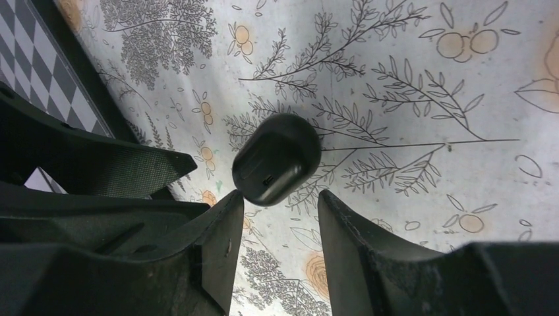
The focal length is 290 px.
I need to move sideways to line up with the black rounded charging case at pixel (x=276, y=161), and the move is 0.2 centimeters left.
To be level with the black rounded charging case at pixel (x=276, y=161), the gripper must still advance 1.3 centimeters.
